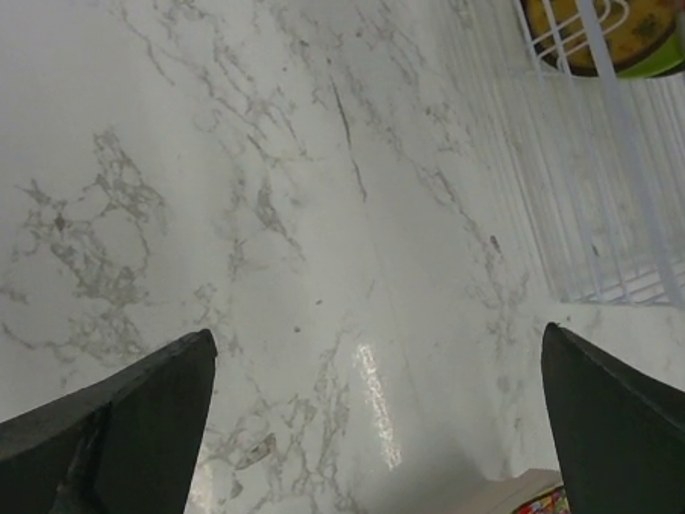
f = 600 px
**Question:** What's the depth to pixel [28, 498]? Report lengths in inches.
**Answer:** 2.9 inches

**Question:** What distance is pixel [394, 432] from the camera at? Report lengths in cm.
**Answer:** 36.6 centimeters

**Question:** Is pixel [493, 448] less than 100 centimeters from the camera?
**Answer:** Yes

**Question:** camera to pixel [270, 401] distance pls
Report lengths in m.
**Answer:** 0.329 meters

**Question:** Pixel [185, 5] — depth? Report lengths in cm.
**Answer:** 35.9 centimeters

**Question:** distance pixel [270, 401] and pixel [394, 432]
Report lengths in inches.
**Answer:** 3.4 inches

